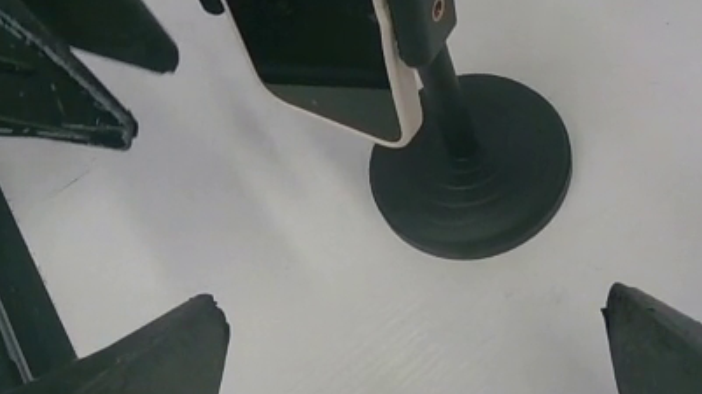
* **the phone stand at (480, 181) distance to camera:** 36 cm
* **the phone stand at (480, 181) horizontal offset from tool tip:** right by 3 cm
